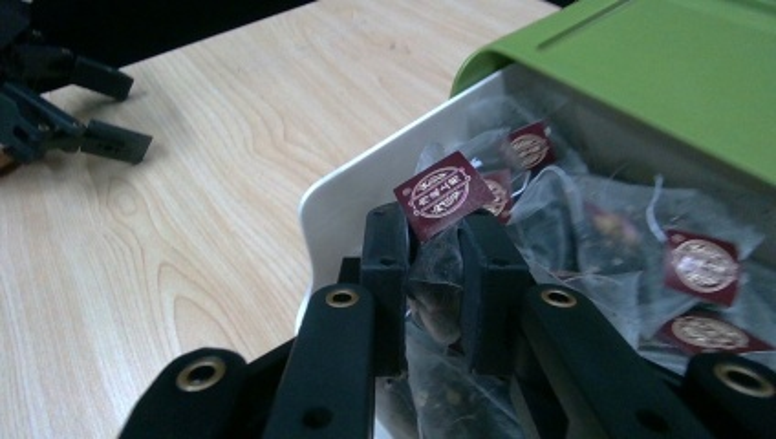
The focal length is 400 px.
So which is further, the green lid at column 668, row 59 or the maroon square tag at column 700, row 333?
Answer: the green lid
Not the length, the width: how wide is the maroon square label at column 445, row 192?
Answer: 2.0 centimeters
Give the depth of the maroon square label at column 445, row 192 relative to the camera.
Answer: 9.9 centimeters
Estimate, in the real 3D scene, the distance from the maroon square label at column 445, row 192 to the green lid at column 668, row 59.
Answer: 11.8 centimeters
